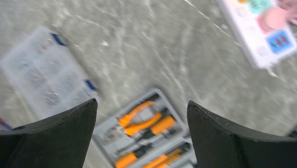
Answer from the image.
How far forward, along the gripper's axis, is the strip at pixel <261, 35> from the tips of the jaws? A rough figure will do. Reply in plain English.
17 cm or so.
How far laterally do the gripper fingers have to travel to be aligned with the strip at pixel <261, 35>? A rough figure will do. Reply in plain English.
Should be 22 cm to the right.
